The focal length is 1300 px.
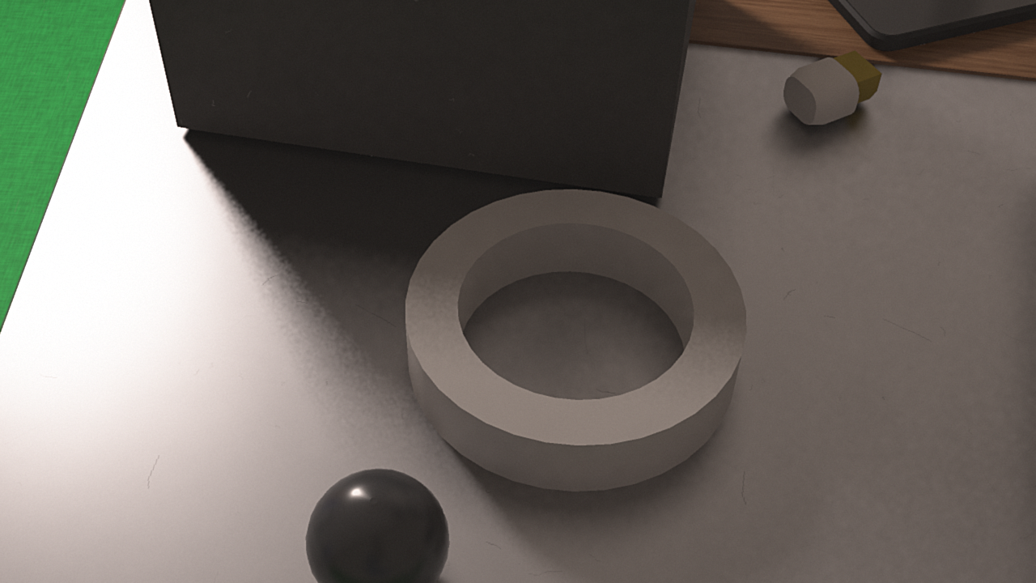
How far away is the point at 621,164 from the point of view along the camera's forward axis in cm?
47.7

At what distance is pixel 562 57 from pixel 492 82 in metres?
0.03

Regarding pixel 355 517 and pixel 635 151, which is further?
pixel 635 151

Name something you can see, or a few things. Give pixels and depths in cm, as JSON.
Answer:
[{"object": "plug", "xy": [830, 87], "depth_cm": 50.5}]

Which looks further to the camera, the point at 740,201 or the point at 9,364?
the point at 740,201

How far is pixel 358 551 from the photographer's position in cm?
34.4

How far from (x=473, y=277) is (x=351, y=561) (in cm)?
12.2

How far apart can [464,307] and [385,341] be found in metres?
0.03

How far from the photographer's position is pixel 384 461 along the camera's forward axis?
1.330 ft

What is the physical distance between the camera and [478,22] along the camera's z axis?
0.44 meters

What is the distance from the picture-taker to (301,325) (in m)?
0.44

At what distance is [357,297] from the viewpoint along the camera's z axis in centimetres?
45.2

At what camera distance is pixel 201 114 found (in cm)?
49.9

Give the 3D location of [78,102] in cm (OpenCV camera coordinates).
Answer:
(-52.2, -22.4, 154.6)

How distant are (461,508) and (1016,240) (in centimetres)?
23.2

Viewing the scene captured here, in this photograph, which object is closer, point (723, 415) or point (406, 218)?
point (723, 415)

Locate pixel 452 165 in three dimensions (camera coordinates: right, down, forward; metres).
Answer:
(-0.025, -0.048, 0.493)

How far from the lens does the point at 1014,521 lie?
1.298 ft
